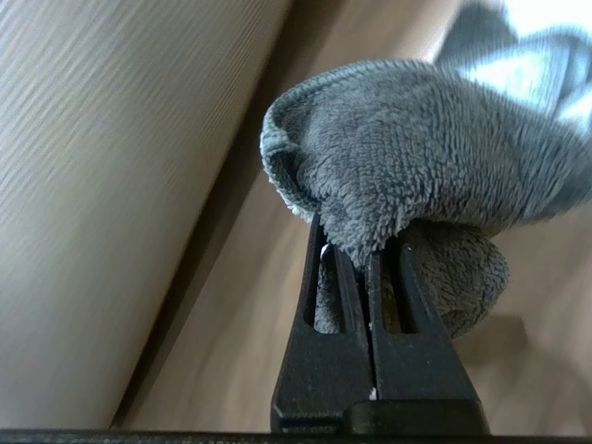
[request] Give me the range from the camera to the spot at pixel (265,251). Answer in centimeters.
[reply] Looks like 30.0 centimeters.
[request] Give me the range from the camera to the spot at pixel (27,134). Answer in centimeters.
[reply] Looks like 20.5 centimeters.
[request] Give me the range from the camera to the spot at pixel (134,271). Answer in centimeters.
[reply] Looks like 28.1 centimeters.
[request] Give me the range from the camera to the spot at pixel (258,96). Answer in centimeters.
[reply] Looks like 28.0 centimeters.
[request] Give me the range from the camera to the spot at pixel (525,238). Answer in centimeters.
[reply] Looks like 18.2 centimeters.
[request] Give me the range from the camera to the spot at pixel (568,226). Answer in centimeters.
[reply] Looks like 17.0 centimeters.
